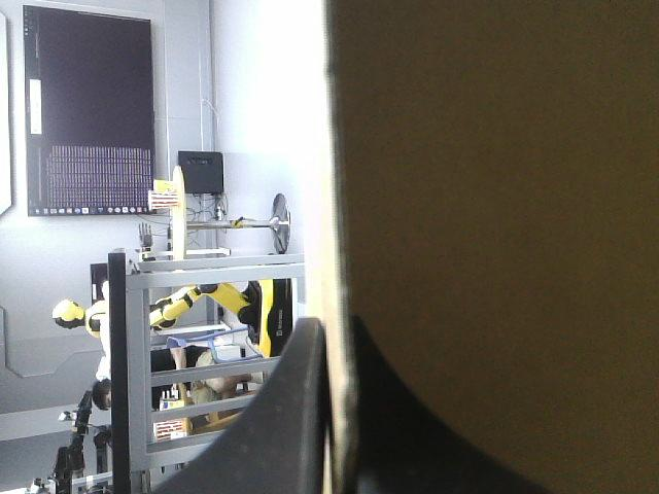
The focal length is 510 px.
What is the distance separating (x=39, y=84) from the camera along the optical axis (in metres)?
4.165

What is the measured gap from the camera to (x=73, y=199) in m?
4.211

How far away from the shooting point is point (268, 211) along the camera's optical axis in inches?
140.14

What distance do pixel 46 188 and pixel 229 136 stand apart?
1.515m

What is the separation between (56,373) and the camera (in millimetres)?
4139

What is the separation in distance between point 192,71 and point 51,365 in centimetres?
272.5

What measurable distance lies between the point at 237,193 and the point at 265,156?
70.5 centimetres

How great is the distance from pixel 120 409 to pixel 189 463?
1624mm

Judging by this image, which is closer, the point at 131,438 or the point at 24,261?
the point at 131,438

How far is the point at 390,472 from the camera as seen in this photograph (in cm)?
6.1

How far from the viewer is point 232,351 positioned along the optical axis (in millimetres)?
4358

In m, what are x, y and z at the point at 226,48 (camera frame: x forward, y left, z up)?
(4.374, 0.849, 1.480)

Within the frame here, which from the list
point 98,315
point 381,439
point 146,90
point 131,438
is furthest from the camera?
point 146,90

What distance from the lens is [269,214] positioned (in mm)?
3526

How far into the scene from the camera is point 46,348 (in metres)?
4.127

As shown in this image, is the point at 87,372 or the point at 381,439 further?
the point at 87,372

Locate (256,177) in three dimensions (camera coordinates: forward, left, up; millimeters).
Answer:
(3785, 509, 329)

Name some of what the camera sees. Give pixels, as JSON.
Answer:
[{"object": "board", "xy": [494, 206]}]
